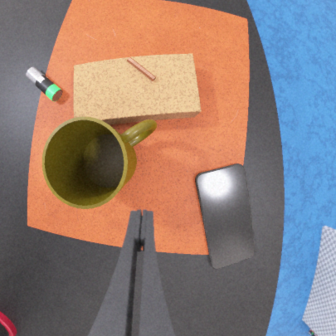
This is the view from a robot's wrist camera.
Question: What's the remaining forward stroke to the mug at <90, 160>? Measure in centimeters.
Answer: 14.7

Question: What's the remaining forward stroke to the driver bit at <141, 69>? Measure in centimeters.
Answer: 18.7

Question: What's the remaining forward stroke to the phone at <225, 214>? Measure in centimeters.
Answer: 10.5

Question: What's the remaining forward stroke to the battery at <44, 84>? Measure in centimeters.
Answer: 19.8

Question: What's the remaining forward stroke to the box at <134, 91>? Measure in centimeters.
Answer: 17.5

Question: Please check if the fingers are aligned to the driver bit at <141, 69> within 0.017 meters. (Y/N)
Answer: N.

